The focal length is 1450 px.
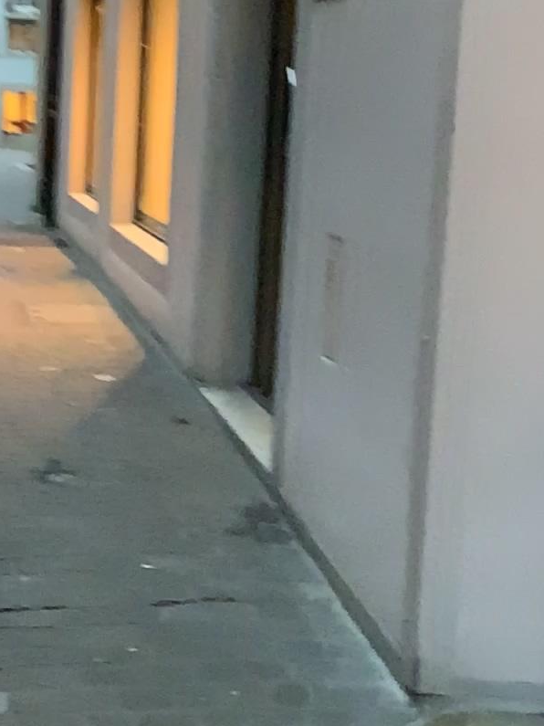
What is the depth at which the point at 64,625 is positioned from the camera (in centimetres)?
325

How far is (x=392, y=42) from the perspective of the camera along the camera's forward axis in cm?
304

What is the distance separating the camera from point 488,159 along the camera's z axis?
9.15ft

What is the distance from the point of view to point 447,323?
2835mm

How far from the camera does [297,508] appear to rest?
157 inches

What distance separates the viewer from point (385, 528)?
2.95 metres

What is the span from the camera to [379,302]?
9.89 feet
